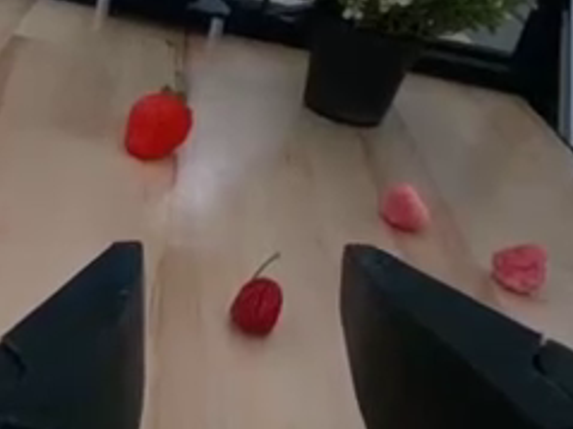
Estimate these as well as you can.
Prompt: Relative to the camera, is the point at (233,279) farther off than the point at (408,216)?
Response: No

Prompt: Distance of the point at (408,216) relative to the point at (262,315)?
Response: Around 161 millimetres

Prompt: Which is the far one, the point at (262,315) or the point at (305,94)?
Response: The point at (305,94)

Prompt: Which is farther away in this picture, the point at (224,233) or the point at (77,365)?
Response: The point at (224,233)

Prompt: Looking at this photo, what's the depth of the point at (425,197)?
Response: Around 545 millimetres

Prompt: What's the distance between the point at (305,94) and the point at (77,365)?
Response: Around 580 millimetres

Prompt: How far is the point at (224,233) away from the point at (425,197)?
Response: Around 171 millimetres

